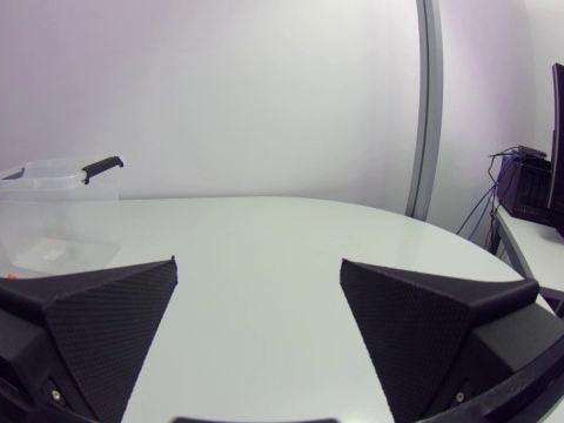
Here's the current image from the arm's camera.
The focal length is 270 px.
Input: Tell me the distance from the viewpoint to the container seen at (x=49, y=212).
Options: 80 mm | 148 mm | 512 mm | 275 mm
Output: 275 mm
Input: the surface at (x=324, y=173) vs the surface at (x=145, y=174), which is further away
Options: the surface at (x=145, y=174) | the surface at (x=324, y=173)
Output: the surface at (x=324, y=173)
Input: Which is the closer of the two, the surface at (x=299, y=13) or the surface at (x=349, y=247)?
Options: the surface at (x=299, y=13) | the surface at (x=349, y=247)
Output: the surface at (x=349, y=247)
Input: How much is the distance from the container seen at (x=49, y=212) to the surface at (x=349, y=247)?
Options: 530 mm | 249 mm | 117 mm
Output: 530 mm
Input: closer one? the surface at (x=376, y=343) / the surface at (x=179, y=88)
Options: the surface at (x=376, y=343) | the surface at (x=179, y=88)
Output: the surface at (x=376, y=343)
